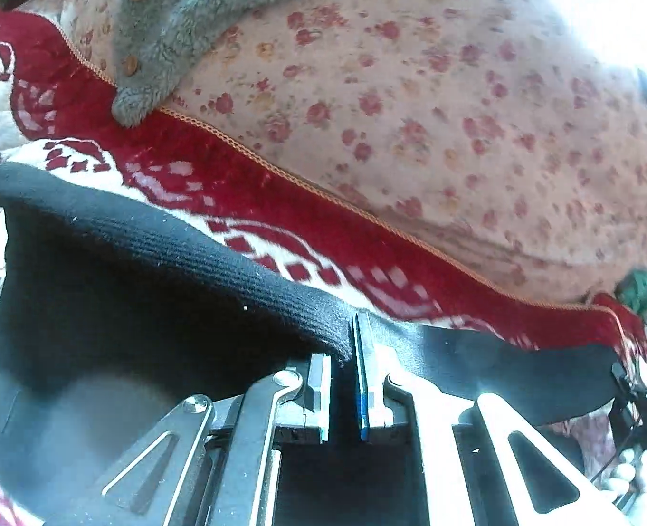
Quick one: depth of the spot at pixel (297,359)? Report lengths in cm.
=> About 9.7 cm
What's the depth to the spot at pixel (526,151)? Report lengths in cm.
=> About 32.8 cm
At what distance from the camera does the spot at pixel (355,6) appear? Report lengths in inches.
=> About 9.7 in
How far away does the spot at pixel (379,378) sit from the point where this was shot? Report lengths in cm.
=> About 8.1 cm
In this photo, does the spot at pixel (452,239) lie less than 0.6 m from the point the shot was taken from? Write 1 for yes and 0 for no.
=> 1
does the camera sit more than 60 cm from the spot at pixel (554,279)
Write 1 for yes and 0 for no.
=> 0
